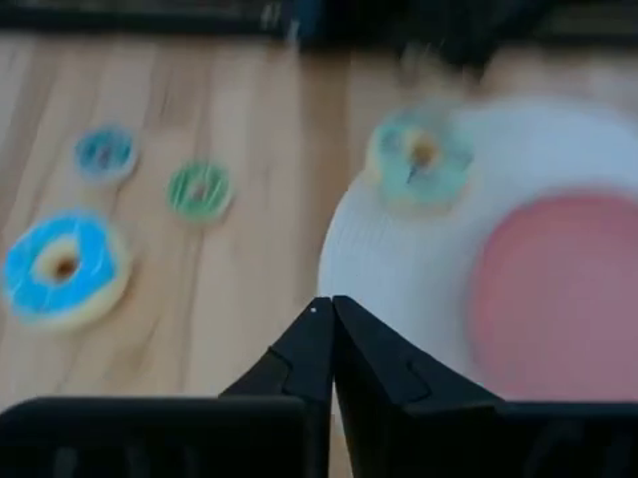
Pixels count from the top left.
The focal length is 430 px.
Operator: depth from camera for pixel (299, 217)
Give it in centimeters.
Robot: It's 33.0 cm away.
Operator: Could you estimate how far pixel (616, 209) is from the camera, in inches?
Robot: The depth is 12.6 in.
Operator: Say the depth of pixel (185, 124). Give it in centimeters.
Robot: Close to 36.0 cm.
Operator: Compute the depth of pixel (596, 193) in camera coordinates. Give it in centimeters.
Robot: About 32.3 cm from the camera.
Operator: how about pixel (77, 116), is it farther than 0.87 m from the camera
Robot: no
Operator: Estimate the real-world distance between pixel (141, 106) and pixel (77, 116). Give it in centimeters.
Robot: Best guess: 5.4 cm.
